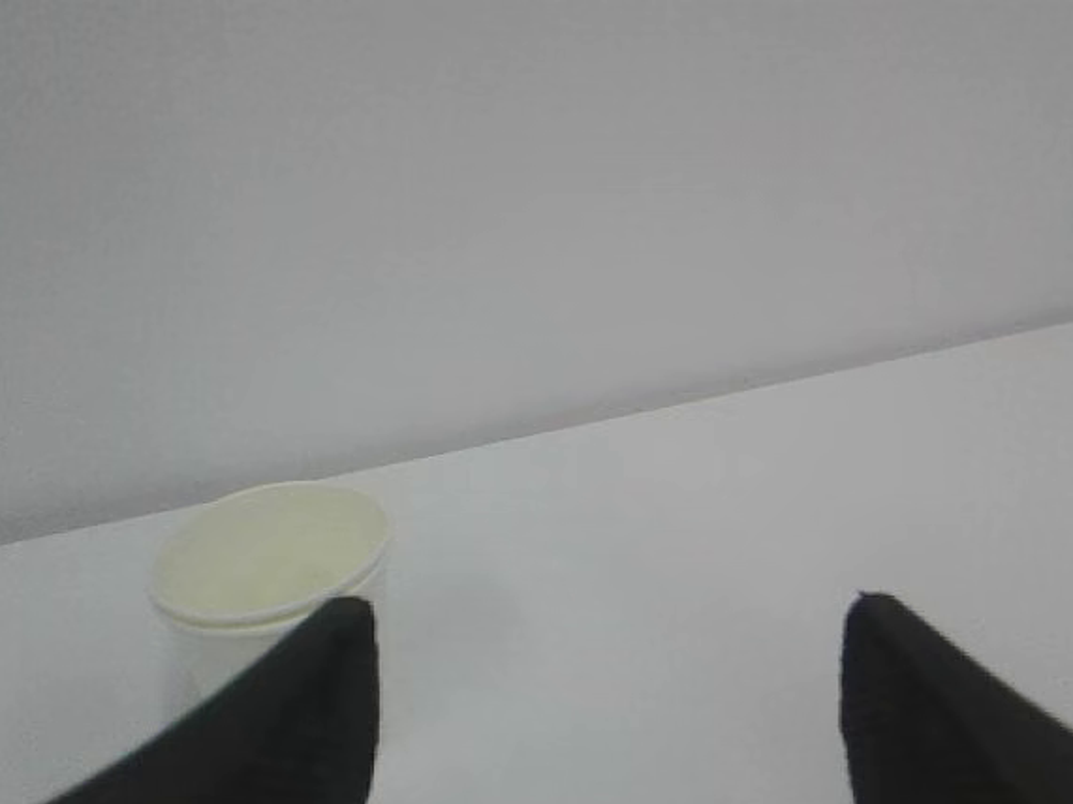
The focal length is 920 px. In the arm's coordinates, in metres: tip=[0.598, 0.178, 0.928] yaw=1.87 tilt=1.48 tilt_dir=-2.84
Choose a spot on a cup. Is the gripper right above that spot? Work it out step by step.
Cup: pixel (269, 562)
Spot straight below the gripper: below the image
Gap right in the image ≈ -0.110 m
Gap up in the image ≈ 0.160 m
Image right, in the arm's axes = (cos(yaw), sin(yaw)) = (cos(1.87), sin(1.87)) = (-0.295, 0.956)
Image up, in the arm's axes = (-sin(yaw), cos(yaw)) = (-0.956, -0.295)
Move = gap right * image right + gap up * image up = -0.110 * (-0.295, 0.956) + 0.160 * (-0.956, -0.295) = (-0.121, -0.152) m
New position = tip + move = (0.598, 0.178) + (-0.121, -0.152) = (0.477, 0.026) m
Length of the move = sqrt((-0.121)^2 + (-0.152)^2) = 0.194 m
Lined up (within 0.02 m)? 0.194 >= 0.02, so no
